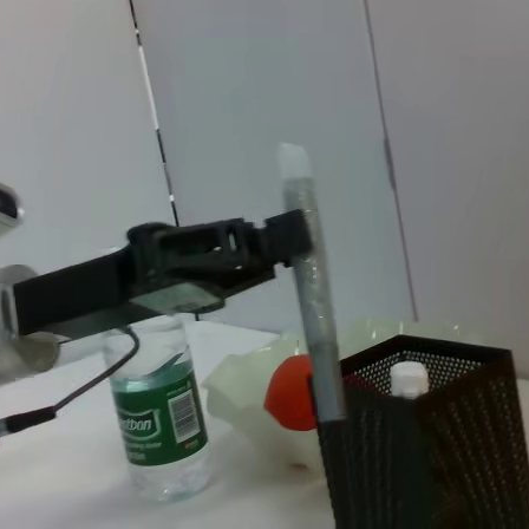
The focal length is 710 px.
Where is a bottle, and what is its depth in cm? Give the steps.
Location: (156, 392)
Edges: (119, 418), (198, 401)
Size in the image = √((198 - 119)² + (418 - 401)²) = 81 px
True size ≈ 5.6 cm
Distance from the camera = focal length × true size / size in the image = 710 × 5.6 / 81 = 49.1 cm
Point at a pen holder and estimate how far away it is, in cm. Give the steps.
Location: (437, 458)
Edges: (319, 432), (523, 432)
Size in the image = 523 - 319 = 204 px
True size ≈ 9.7 cm
Distance from the camera = focal length × true size / size in the image = 710 × 9.7 / 204 = 33.8 cm
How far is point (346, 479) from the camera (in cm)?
35.5
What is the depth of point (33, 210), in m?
0.916
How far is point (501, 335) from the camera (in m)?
0.612
